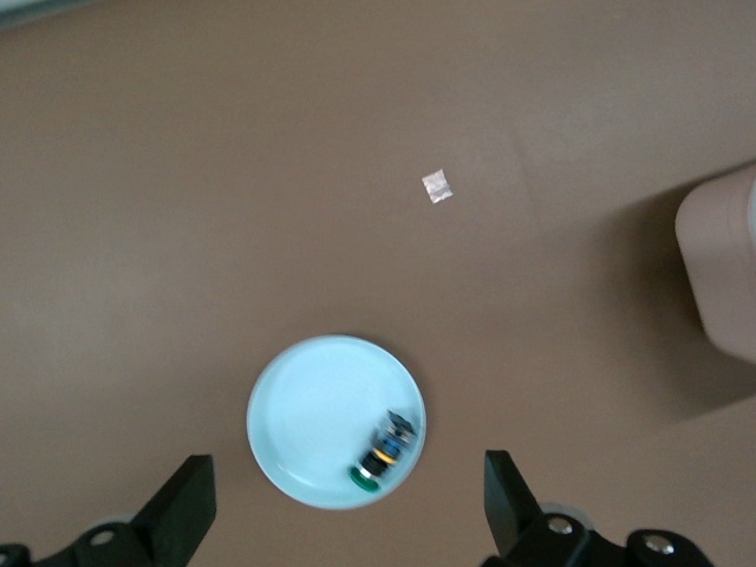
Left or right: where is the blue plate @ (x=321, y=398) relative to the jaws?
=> That's left.
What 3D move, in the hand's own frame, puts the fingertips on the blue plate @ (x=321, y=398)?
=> It's 2.1 inches left, 3.3 inches down and 12.6 inches forward.
